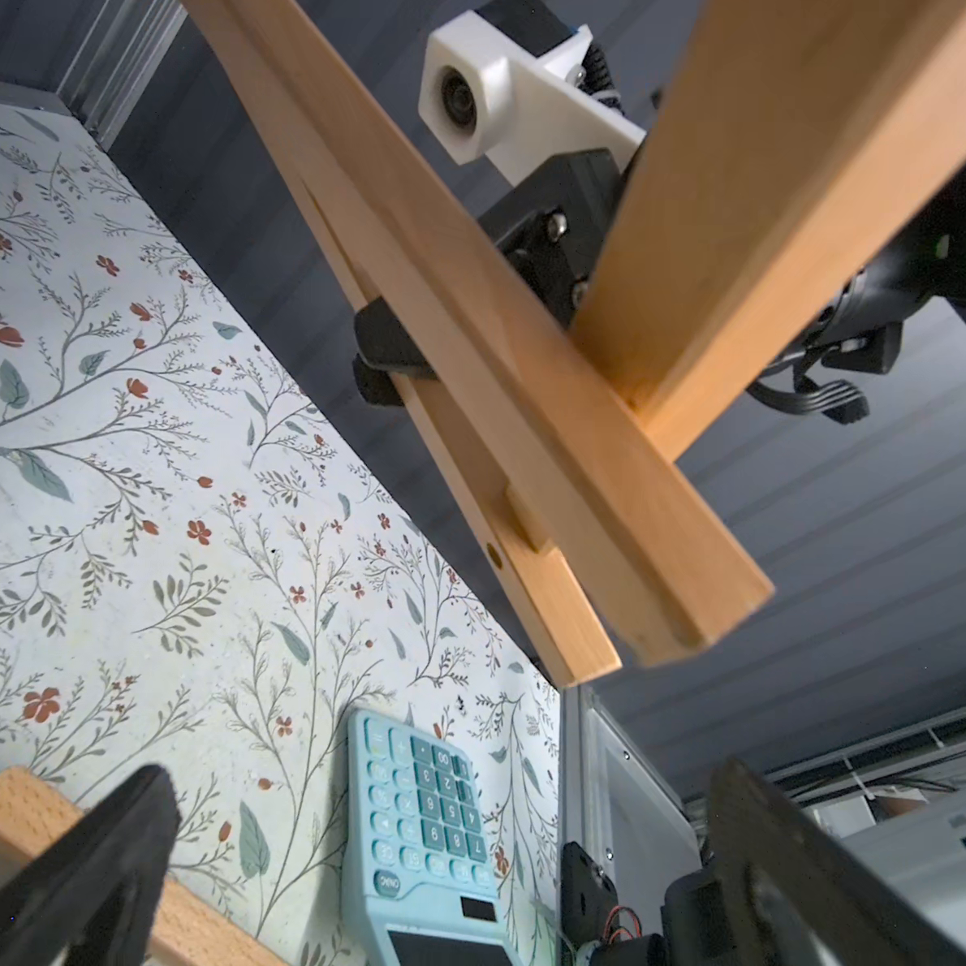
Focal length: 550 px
how far forward must the claw go to be level with the blue calculator
Answer in a sentence.
Answer: The along-axis distance from the fingertips to the blue calculator works out to 11.5 centimeters.
Measure the sideways offset of the blue calculator from the jaws. Answer in a sentence.
Answer: I need to move sideways to line up with the blue calculator, and the move is 1.1 centimeters left.
What is the up/down distance the TCP must travel in the tool frame to align with the blue calculator? Answer in a sentence.
Answer: To line the gripper up with the blue calculator in its own frame, it must move 23.8 centimeters down.
